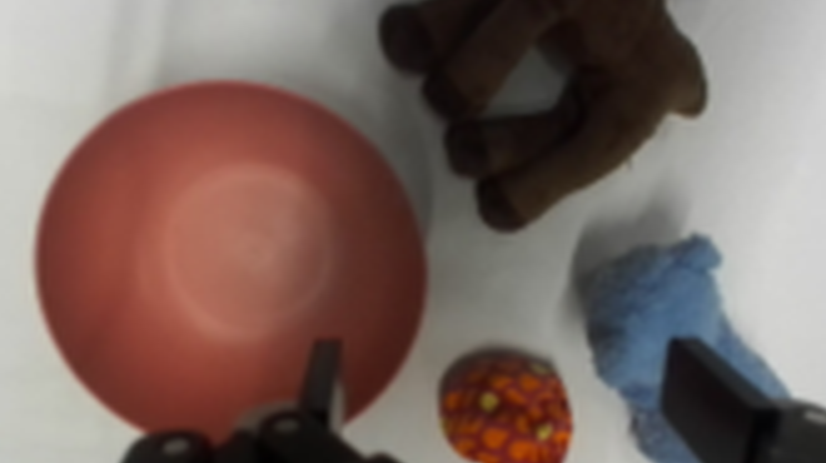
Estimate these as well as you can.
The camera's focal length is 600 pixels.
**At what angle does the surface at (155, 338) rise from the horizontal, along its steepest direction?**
about 53 deg

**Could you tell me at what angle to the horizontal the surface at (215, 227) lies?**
about 3 deg

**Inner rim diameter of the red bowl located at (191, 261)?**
about 16 cm

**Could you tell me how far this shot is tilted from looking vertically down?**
about 11 deg

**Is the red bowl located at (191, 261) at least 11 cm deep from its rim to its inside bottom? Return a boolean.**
false

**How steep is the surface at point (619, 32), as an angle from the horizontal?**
about 9 deg

